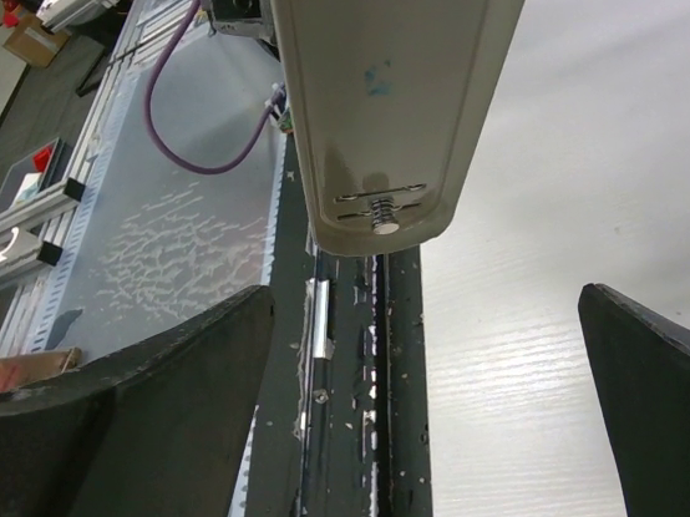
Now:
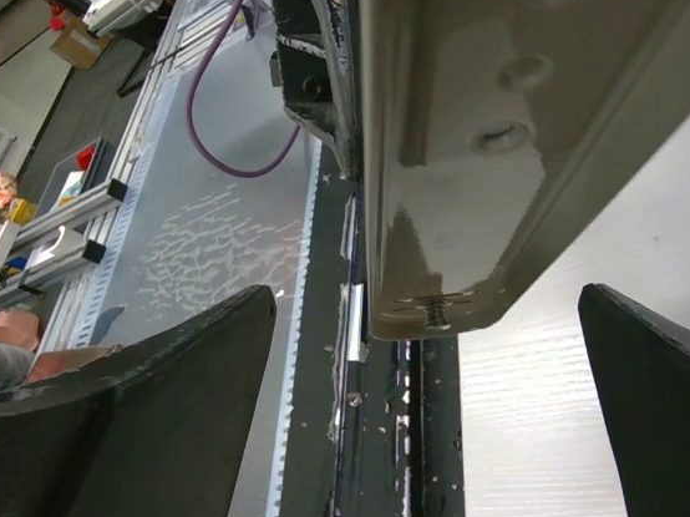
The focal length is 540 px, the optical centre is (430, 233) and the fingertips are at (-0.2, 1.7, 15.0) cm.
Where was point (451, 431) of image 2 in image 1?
[418, 425]
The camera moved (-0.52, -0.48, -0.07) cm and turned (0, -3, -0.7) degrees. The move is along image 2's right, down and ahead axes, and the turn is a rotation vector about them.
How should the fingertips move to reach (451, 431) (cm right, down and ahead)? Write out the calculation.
Same point in image 1: (418, 425)
Lens distortion: small
Corrected for the turn = (418, 425) rotated by (0, 3, 0.7) degrees = (444, 425)
Parallax in x = 444 - 451 = -7 px, too small to triangulate
Depth by eye: about 37.3 cm
Right of the camera = (x - centre x) * depth / focal length = (451 - 430) * 37.3 / 540 = 1.5 cm
Down from the camera = (y - centre y) * depth / focal length = (431 - 233) * 37.3 / 540 = 13.7 cm
Offset = (right, down, depth) - fingertips = (1.5, 13.7, 37.3) - (-0.2, 1.7, 15.0) = (1.7, 12.0, 22.3) cm
Between the fingers? no
